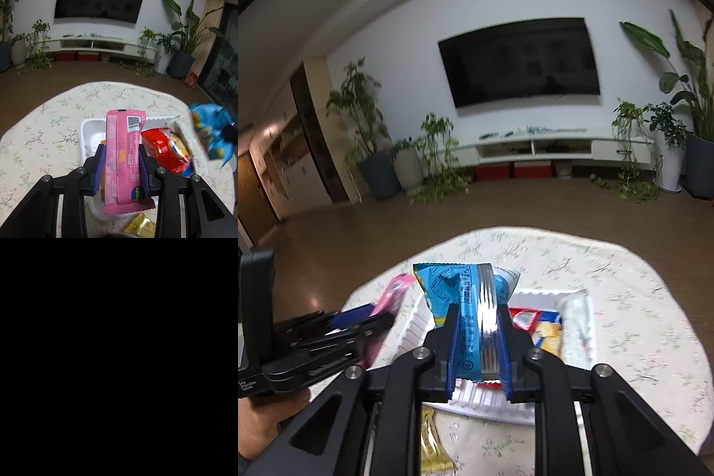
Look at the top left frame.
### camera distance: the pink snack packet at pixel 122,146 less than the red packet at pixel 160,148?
yes

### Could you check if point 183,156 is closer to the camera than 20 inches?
yes

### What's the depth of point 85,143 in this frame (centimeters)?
approximately 21.9 centimeters

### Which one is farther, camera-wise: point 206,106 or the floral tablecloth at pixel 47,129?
the floral tablecloth at pixel 47,129

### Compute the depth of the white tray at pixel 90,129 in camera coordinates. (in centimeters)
approximately 25.4 centimeters

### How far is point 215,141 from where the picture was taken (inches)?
approximately 3.8 inches

